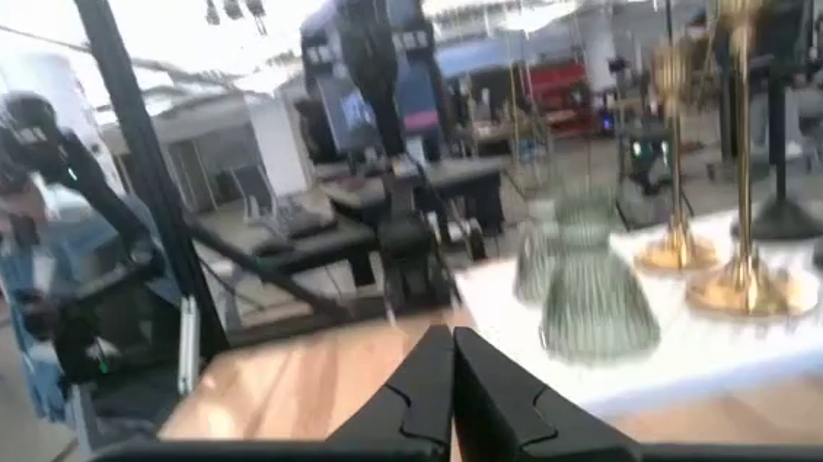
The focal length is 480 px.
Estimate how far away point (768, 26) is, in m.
0.330
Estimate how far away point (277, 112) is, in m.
4.348
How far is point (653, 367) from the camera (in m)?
0.244
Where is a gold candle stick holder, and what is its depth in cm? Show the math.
Position in the image: (676, 254)
Edges: (676, 44), (676, 270)
Span in pixels = 270 - 44 = 226 px
Real span ≈ 15.6 cm
Distance = focal length × real span / span in pixels = 480 × 15.6 / 226 = 33.1 cm
